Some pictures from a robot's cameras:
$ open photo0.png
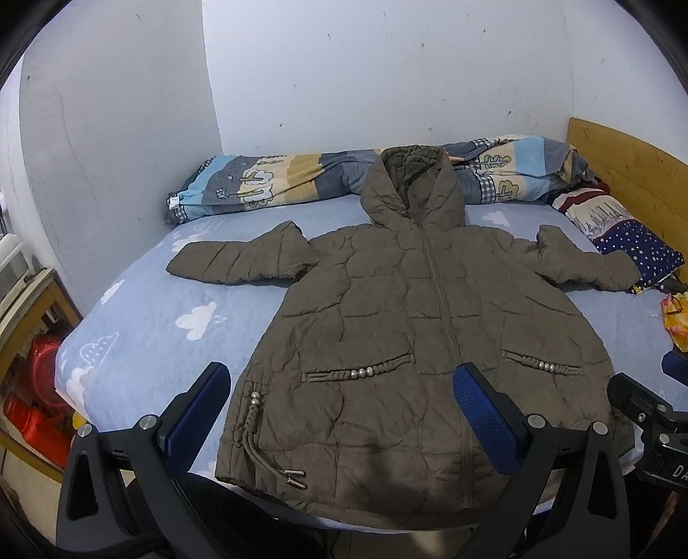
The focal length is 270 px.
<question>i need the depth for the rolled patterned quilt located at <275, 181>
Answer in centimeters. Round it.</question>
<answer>~86 centimetres</answer>
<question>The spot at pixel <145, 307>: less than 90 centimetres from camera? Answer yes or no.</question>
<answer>yes</answer>
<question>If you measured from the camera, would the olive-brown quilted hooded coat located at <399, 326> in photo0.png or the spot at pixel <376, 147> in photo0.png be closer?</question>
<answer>the olive-brown quilted hooded coat located at <399, 326> in photo0.png</answer>
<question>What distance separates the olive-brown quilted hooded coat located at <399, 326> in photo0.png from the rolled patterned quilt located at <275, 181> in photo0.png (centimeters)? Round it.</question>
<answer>~73 centimetres</answer>
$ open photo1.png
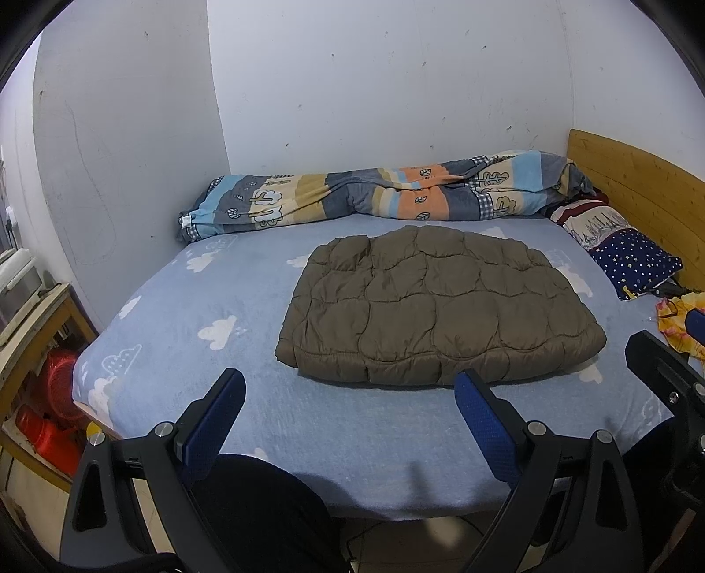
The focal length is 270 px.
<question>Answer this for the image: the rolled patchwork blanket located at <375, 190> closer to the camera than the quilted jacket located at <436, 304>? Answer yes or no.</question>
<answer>no</answer>
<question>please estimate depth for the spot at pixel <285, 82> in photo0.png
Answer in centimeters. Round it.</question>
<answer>~98 centimetres</answer>
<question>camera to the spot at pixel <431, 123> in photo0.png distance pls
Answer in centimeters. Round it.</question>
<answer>~104 centimetres</answer>
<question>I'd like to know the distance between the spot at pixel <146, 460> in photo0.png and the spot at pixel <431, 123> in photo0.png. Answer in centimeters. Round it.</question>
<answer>~138 centimetres</answer>
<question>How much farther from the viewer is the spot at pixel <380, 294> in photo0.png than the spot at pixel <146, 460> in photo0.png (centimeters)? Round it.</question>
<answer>~36 centimetres</answer>
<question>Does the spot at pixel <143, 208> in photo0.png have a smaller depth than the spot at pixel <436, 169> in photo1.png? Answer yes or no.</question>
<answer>yes</answer>
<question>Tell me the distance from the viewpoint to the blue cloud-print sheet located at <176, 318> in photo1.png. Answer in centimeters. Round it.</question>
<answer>~57 centimetres</answer>
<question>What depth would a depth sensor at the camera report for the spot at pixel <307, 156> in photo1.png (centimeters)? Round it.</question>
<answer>~126 centimetres</answer>
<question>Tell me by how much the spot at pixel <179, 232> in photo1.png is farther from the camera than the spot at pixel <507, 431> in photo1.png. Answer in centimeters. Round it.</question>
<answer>~87 centimetres</answer>
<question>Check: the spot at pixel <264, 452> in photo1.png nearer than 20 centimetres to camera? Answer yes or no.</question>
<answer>no</answer>
